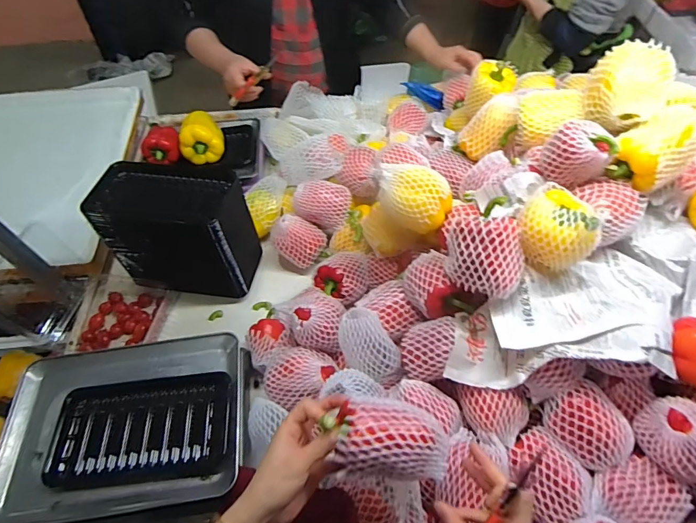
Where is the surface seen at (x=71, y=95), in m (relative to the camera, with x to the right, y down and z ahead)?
(-0.741, -0.445, 1.134)

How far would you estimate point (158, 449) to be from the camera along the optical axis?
0.59 meters

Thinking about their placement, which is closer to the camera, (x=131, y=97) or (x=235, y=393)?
(x=235, y=393)

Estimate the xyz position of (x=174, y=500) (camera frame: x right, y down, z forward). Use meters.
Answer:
(-0.229, 0.315, 0.562)

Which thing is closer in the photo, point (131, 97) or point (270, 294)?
point (270, 294)

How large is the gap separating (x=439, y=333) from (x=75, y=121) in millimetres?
1069

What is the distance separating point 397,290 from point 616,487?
383 mm

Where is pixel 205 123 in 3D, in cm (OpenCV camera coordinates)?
(-32.2, -30.9, 95.3)

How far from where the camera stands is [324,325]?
2.174ft

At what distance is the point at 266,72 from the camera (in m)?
0.97

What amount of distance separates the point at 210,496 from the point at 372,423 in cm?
27.9

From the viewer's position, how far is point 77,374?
658 mm

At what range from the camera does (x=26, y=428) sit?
604 millimetres

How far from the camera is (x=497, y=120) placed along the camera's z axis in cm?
76.1

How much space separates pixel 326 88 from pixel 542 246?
859mm

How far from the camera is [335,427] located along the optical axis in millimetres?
438

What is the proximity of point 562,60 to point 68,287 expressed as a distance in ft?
4.76

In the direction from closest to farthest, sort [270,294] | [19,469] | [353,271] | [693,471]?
[693,471] → [19,469] → [353,271] → [270,294]

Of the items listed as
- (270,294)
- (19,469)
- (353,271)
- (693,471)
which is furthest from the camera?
(270,294)

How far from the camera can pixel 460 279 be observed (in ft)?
1.95

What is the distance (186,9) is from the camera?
102.1 centimetres

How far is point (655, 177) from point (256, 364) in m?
0.67
